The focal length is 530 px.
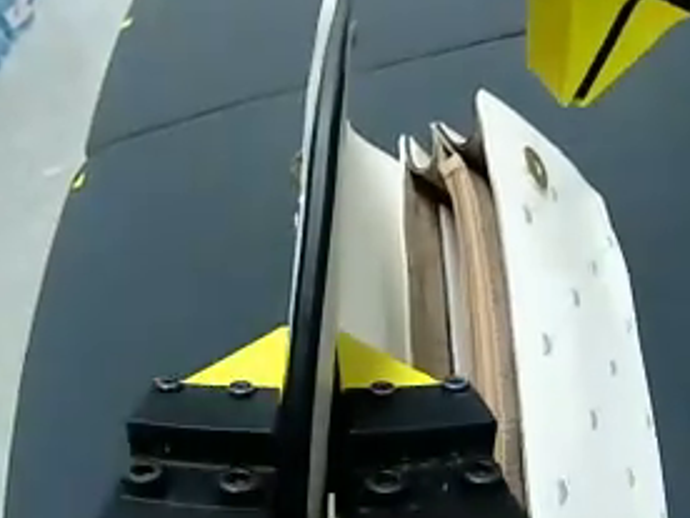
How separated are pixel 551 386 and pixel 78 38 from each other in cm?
286.8

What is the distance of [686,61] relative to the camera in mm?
349

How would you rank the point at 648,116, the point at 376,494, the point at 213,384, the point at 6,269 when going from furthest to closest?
the point at 6,269 > the point at 648,116 > the point at 213,384 > the point at 376,494

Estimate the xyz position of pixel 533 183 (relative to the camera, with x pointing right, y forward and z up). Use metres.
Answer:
(0.072, 0.191, 0.026)

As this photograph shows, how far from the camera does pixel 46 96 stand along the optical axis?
211.6 centimetres

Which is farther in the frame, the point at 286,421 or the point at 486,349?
the point at 486,349

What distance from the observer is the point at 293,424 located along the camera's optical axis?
0.085 m

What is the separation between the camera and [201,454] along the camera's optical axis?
82 millimetres

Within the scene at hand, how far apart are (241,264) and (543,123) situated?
0.243 metres

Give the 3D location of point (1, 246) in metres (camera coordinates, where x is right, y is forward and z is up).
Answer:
(-1.259, 1.668, -0.012)

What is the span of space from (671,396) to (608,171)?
6.27 inches

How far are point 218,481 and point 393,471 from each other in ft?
0.088

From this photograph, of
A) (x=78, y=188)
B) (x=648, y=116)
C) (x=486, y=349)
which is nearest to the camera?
(x=486, y=349)

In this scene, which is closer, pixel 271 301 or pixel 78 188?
pixel 271 301

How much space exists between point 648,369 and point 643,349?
13 millimetres

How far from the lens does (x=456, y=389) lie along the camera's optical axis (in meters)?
0.096

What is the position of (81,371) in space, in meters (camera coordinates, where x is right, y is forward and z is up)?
(-0.194, 0.360, -0.093)

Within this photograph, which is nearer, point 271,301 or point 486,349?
point 486,349

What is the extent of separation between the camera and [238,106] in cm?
45.9

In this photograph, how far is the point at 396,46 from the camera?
0.443 meters

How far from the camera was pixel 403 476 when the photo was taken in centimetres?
7.8

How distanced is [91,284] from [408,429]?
0.382 meters

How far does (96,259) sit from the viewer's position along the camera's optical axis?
0.411 metres
